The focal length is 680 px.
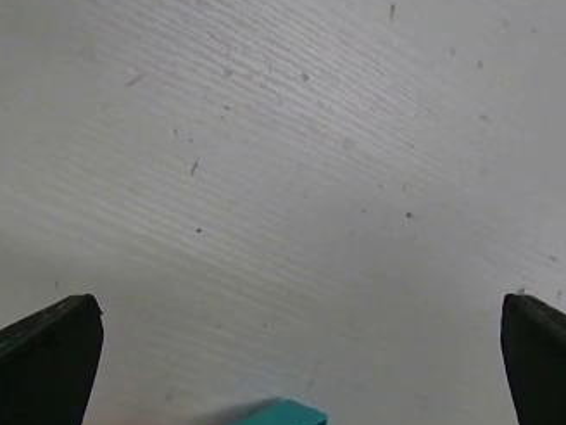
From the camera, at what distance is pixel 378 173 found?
0.244m

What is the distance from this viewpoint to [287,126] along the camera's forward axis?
0.740 feet

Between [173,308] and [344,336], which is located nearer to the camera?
[173,308]

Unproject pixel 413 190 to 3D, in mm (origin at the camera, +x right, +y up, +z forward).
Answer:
(49, 8, 251)

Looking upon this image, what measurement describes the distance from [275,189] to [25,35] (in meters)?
0.088

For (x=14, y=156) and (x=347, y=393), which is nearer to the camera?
(x=14, y=156)

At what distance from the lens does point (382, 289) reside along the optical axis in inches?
9.96

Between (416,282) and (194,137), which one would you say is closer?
(194,137)

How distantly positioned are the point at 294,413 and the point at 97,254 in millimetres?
88

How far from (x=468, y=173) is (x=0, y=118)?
16.6 centimetres

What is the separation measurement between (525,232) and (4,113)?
0.665 ft

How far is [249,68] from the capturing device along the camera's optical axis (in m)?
0.217

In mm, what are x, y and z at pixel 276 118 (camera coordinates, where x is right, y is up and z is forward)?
(-2, 31, 224)

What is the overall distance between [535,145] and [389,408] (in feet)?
0.402

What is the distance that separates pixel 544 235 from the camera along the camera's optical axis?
11.18 inches

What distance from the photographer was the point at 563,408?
0.109m

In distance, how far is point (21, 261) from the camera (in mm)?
198

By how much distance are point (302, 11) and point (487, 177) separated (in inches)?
3.97

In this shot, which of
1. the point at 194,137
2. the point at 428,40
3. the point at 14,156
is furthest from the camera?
the point at 428,40

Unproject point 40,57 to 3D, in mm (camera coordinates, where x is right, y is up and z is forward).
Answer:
(-67, 43, 191)

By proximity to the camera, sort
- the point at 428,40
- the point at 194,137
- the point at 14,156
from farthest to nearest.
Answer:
the point at 428,40, the point at 194,137, the point at 14,156

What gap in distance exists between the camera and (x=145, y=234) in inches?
8.35

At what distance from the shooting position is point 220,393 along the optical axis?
23.2 cm
